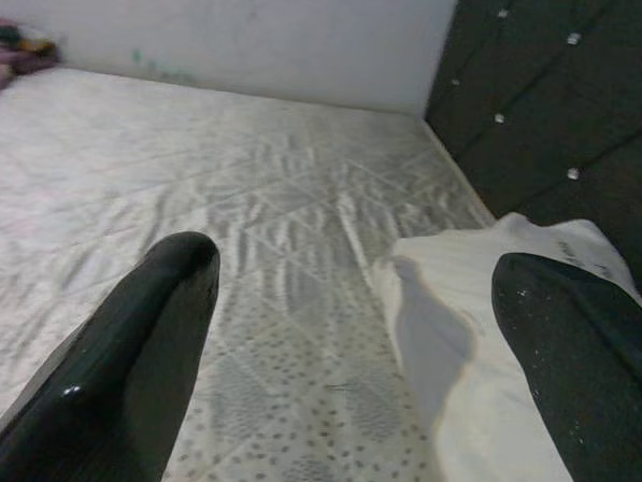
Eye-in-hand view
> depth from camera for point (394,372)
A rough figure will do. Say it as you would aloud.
Fifty-five centimetres
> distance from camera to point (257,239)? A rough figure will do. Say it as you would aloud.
Seventy-two centimetres
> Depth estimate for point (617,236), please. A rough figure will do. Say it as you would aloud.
Sixty centimetres
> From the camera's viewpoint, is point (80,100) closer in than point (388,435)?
Nope
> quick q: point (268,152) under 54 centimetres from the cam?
Nope
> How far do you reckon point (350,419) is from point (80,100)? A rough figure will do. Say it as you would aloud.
Ninety-seven centimetres
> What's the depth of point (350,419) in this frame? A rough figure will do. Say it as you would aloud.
Forty-nine centimetres
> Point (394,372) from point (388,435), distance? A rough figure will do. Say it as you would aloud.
Nine centimetres
